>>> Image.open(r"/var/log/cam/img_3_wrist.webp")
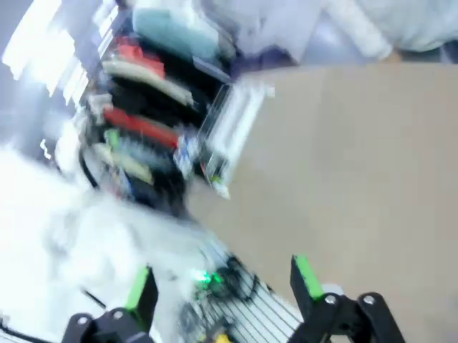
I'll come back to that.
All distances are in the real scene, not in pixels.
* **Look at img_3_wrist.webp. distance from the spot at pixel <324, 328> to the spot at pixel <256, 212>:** 54.6 cm.
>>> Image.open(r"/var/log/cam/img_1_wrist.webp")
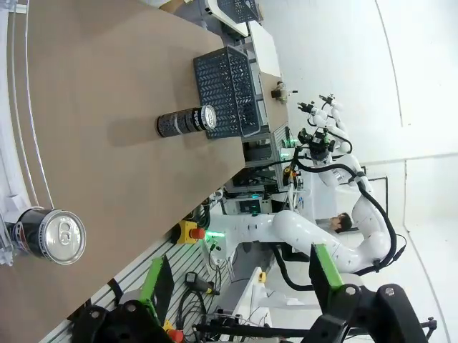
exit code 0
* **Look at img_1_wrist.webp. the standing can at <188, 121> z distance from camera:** 56.3 cm.
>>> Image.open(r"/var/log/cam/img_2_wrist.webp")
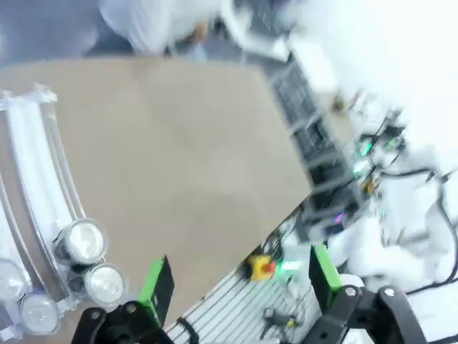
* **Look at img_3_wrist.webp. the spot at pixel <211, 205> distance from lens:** 83.0 cm.
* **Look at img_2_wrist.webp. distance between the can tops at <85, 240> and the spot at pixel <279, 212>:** 68.3 cm.
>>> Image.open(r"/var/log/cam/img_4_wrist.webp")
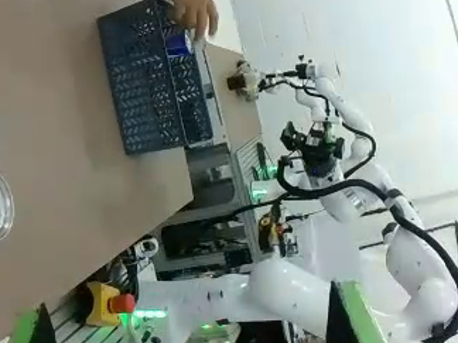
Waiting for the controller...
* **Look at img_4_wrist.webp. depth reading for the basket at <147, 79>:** 93.9 cm.
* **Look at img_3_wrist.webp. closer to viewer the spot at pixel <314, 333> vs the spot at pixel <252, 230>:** The spot at pixel <314, 333>.
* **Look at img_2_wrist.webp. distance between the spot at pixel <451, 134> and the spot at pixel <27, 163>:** 461.1 cm.
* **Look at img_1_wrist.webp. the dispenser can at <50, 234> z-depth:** 20.1 cm.
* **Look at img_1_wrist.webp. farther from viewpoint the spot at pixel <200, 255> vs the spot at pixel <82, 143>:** The spot at pixel <200, 255>.
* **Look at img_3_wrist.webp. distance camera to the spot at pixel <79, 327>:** 8.2 cm.
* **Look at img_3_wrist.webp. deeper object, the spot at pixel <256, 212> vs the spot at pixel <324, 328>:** The spot at pixel <256, 212>.
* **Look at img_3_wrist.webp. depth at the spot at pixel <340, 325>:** 8.6 cm.
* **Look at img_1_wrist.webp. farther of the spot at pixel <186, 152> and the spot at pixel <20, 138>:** The spot at pixel <186, 152>.
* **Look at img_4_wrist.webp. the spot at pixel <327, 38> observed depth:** 435.0 cm.
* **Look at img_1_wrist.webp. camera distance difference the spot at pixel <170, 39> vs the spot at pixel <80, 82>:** 26.8 cm.
